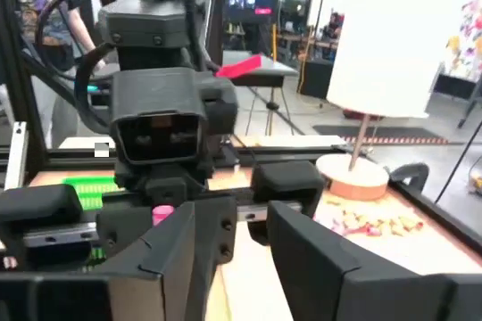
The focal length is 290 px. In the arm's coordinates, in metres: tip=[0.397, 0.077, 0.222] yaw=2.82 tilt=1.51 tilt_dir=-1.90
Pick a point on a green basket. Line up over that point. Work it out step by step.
Green basket: pixel (90, 186)
Spot straight below the gripper: below the image
Error right in the image ≈ -0.199 m
Error up in the image ≈ 0.335 m
Image right, in the arm's axes = (cos(yaw), sin(yaw)) = (cos(2.82), sin(2.82)) = (-0.949, 0.316)
Image up, in the arm's axes = (-sin(yaw), cos(yaw)) = (-0.316, -0.949)
Move = error right · image right + error up · image up = -0.199 · (-0.949, 0.316) + 0.335 · (-0.316, -0.949) = (0.083, -0.381) m
New position = tip + move = (0.397, 0.077) + (0.083, -0.381) = (0.480, -0.304) m
Length of the move = √(0.083² + (-0.381)²) = 0.390 m
Already lined up (within 0.02 m)? 0.390 ≥ 0.02, so no
